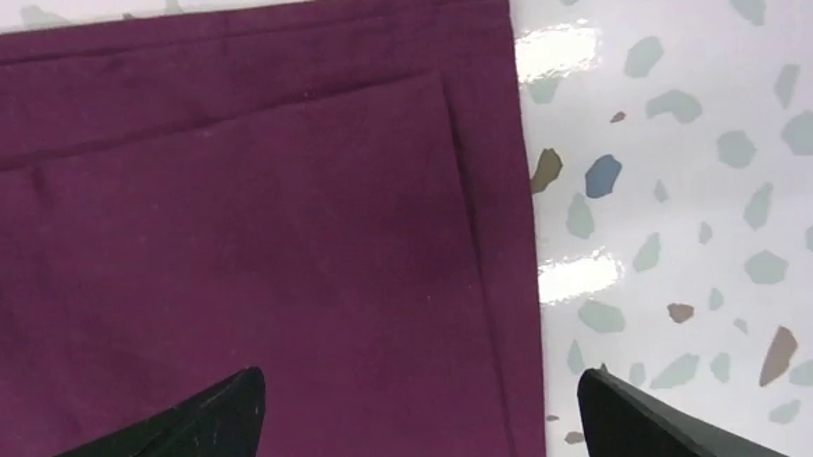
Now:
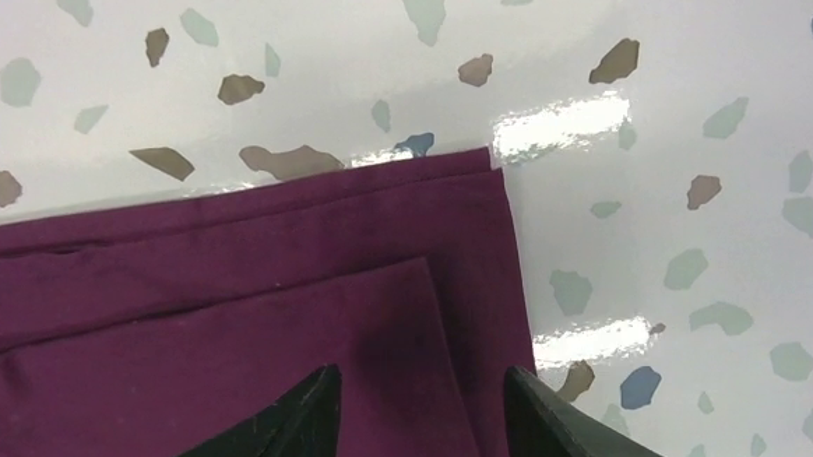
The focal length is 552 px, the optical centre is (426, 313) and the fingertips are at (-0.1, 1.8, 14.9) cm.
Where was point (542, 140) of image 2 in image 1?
out of view
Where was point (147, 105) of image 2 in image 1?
out of view
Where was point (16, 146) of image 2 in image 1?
out of view
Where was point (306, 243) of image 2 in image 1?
[332, 58]
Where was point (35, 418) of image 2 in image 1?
[61, 231]
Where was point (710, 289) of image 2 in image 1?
[665, 77]
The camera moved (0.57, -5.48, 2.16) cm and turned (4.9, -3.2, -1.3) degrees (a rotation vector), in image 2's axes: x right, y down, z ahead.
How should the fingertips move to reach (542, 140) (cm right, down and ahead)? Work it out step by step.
Same point in image 1: out of view, so can't triangulate
Estimated depth ≈ 15.7 cm
Right of the camera = (x − centre x) × depth / focal length = (542 − 426) × 15.7 / 552 = 3.3 cm
Down from the camera = (y − centre y) × depth / focal length = (140 − 313) × 15.7 / 552 = -4.9 cm
From the fingertips = (right, down, depth) − fingertips = (3.3, -4.9, 15.7) − (-0.1, 1.8, 14.9) = (3.4, -6.7, 0.8) cm
Would the fingertips close on that exact spot? no
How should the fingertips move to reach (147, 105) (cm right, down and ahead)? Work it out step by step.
Same point in image 1: out of view, so can't triangulate
Estimated depth ≈ 15.5 cm
Right of the camera = (x − centre x) × depth / focal length = (147 − 426) × 15.5 / 552 = -7.8 cm
Down from the camera = (y − centre y) × depth / focal length = (105 − 313) × 15.5 / 552 = -5.8 cm
From the fingertips = (right, down, depth) − fingertips = (-7.8, -5.8, 15.5) − (-0.1, 1.8, 14.9) = (-7.7, -7.6, 0.6) cm
Would the fingertips close on that exact spot? no
